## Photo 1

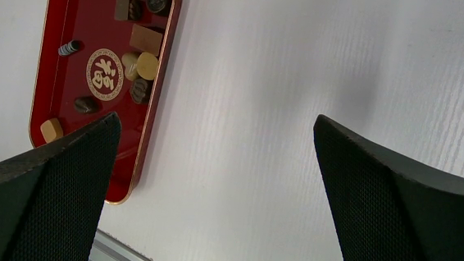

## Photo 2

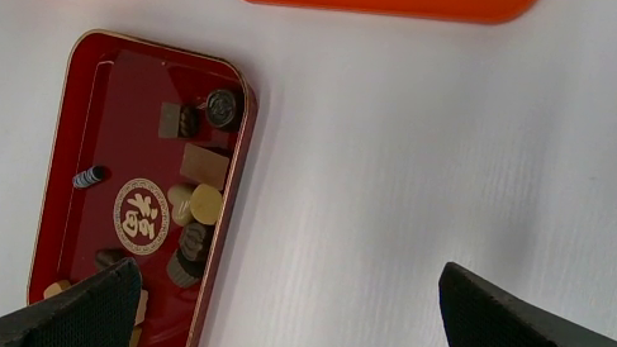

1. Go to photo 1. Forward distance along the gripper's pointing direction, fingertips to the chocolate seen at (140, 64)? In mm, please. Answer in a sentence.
The chocolate seen at (140, 64) lies ahead of the gripper tips, along the gripper axis, by 120 mm.
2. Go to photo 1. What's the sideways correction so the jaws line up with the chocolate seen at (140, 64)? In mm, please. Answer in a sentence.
To line the gripper up with the chocolate seen at (140, 64), it needs to move 72 mm left.
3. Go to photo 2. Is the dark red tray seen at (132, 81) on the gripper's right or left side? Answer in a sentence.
To grasp the dark red tray seen at (132, 81), the jaws have to slide left.
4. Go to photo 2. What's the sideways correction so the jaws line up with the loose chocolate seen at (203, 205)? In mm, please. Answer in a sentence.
The left/right displacement of the loose chocolate seen at (203, 205) relative to the tool tip is 56 mm left.
